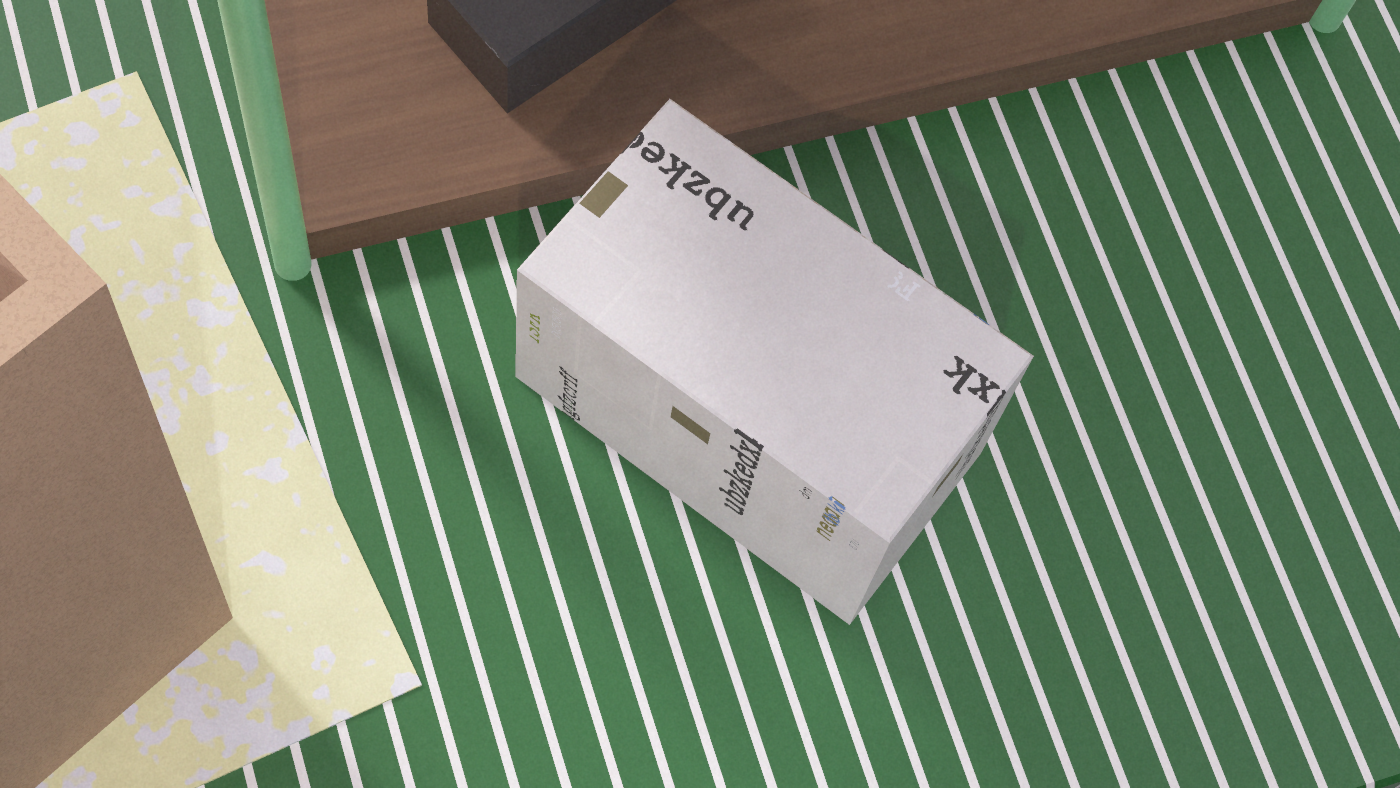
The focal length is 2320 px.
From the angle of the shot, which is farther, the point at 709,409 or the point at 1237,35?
the point at 1237,35

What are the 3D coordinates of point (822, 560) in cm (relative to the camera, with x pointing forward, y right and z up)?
(62.3, 3.3, -4.5)

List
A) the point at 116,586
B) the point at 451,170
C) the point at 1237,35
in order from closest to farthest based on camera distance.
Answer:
1. the point at 116,586
2. the point at 451,170
3. the point at 1237,35

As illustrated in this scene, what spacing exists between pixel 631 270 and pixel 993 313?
0.448 feet

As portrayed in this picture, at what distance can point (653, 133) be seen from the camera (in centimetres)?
61.9

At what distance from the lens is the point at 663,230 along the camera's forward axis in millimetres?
609

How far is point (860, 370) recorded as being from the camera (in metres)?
0.598

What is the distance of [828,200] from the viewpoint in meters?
0.700

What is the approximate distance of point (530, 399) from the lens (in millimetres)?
668

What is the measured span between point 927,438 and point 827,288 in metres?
0.048

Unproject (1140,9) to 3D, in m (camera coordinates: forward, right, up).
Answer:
(0.714, 0.136, 0.118)

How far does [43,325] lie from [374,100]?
26.4 cm

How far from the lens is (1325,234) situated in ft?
2.327

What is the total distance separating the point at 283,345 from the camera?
66.9cm

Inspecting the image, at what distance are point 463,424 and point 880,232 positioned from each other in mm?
139

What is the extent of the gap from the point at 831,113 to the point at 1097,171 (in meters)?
0.086

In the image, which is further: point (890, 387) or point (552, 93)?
point (552, 93)

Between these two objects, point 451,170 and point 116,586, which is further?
point 451,170

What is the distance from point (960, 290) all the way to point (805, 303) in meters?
0.102

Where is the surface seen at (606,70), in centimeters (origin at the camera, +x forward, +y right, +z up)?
(69.1, -2.8, 9.6)

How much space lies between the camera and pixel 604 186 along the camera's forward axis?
61.2 cm

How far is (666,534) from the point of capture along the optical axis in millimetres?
656

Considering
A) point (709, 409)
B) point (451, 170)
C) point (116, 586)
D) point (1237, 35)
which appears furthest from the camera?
point (1237, 35)
